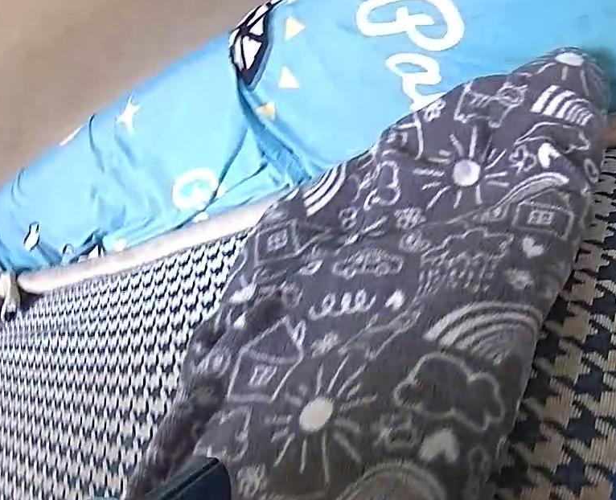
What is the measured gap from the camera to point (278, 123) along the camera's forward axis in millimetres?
538

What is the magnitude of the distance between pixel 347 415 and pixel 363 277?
0.085 metres

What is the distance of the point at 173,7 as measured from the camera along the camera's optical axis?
5.478 feet

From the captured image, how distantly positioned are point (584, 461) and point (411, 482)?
0.073m

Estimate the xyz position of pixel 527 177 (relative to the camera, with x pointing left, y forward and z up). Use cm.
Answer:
(-11.8, 31.3, 4.2)

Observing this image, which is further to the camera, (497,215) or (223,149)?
(223,149)

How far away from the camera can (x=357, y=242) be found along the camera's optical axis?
1.130 ft

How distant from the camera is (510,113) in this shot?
33.2 cm

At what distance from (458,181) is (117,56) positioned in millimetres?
1480

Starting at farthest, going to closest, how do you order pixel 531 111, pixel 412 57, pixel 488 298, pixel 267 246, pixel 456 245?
pixel 412 57
pixel 267 246
pixel 531 111
pixel 456 245
pixel 488 298

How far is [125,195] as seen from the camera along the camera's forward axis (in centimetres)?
71.0

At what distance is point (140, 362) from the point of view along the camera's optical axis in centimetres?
49.7

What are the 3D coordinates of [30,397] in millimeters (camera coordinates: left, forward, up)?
(317, 606, -151)

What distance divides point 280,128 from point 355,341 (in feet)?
1.022

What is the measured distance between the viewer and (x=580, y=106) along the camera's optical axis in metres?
0.314

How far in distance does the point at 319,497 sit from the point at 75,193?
26.31 inches

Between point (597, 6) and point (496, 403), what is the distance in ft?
0.963

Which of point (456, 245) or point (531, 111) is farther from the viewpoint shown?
point (531, 111)

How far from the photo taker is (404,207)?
349 mm

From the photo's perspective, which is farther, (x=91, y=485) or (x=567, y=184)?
(x=91, y=485)

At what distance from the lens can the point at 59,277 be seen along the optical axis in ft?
2.716

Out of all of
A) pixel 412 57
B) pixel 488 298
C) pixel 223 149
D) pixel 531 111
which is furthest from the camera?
pixel 223 149

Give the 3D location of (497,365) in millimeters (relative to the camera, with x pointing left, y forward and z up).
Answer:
(-73, 221, -44)
